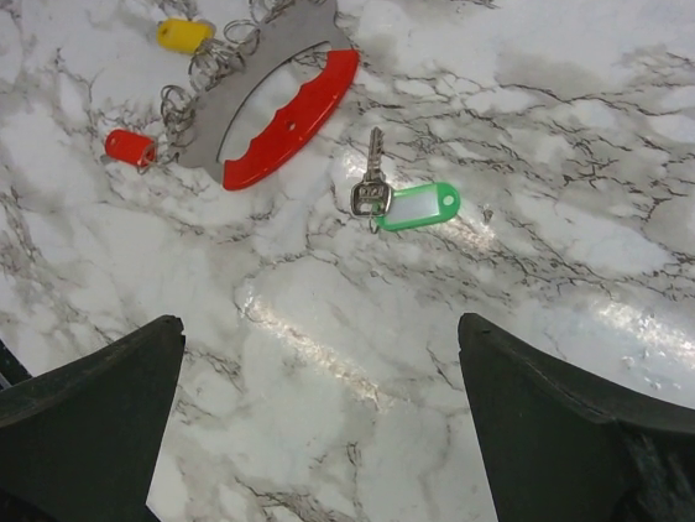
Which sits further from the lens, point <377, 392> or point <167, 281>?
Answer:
point <167, 281>
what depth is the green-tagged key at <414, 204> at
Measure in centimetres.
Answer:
27.5
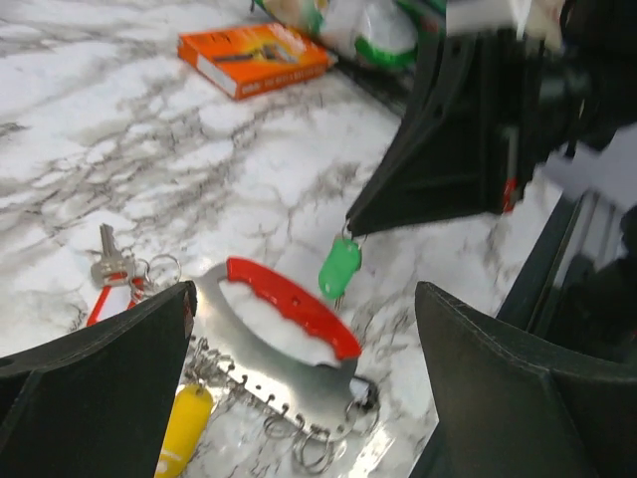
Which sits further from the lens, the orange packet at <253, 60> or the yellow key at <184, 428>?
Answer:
orange packet
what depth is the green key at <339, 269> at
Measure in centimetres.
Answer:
24.8
